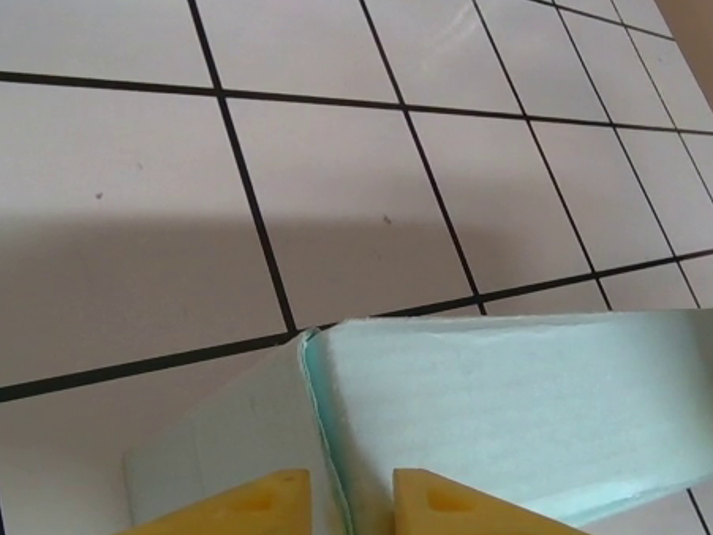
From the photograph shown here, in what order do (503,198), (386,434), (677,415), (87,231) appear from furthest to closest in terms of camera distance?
(503,198), (87,231), (677,415), (386,434)

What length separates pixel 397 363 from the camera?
0.345 ft

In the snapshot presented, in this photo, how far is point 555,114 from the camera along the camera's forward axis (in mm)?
392

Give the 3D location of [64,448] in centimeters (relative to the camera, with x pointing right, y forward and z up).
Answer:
(-7.8, 16.3, -4.8)

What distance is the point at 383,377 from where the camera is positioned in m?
0.102

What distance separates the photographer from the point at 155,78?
22.8 cm

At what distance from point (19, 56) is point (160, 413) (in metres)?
0.125

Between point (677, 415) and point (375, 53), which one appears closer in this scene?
point (677, 415)

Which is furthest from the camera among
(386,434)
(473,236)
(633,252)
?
(633,252)

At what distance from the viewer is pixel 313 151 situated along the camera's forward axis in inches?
10.21

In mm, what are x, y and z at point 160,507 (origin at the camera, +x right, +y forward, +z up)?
(-49, 153, -60)

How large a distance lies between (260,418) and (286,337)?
0.104 meters

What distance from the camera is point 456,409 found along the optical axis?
10.8 cm

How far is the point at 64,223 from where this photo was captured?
0.187m

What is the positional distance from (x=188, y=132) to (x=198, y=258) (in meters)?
0.050

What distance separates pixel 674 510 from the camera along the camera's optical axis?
0.998 ft

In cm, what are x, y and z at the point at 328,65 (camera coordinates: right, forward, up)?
(-1.3, 28.6, 9.2)

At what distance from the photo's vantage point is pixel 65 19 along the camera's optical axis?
0.707 feet

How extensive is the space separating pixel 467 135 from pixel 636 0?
1.132 feet

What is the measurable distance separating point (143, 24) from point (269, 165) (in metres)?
0.071

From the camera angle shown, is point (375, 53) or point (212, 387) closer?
point (212, 387)

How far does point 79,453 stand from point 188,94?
13.5 centimetres

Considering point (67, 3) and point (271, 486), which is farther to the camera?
point (67, 3)
